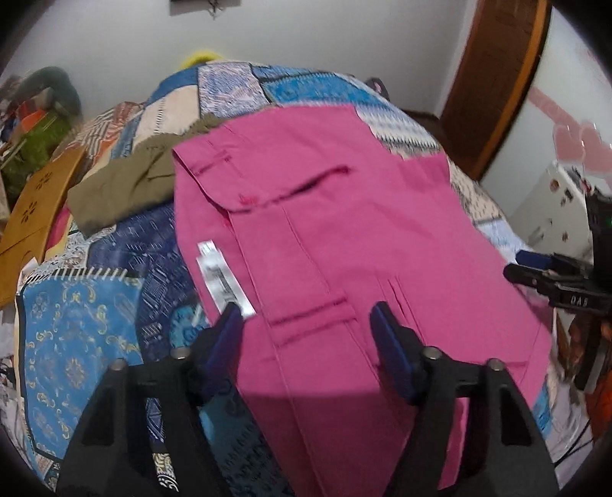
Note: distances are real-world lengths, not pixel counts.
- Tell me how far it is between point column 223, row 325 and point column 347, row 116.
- 15.2 inches.
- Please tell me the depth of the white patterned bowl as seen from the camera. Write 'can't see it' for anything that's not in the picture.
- can't see it
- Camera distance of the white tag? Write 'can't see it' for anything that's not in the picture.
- 5.7 inches.
